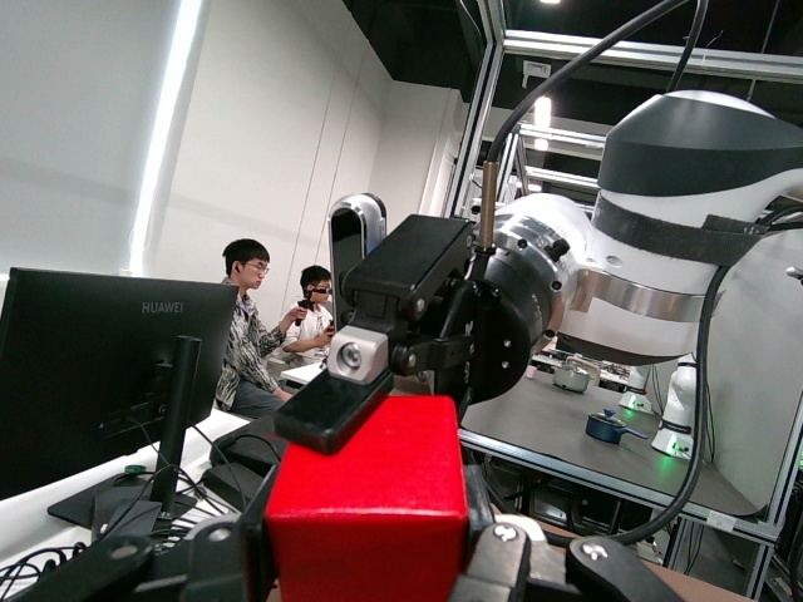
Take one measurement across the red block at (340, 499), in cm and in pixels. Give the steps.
True size ≈ 4.9 cm
Opposite edges: (270, 499), (466, 499)
Size in pixels = 466 - 270 = 196 px
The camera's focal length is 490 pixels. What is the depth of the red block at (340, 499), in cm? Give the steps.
Depth = focal length · true size / size in pixels = 490 · 4.9 / 196 = 12.2 cm
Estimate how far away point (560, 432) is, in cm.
228.4
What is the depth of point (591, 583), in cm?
10.1
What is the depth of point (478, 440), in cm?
189.7
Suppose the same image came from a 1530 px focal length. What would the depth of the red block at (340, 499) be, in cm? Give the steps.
Depth = focal length · true size / size in pixels = 1530 · 4.9 / 196 = 38.3 cm
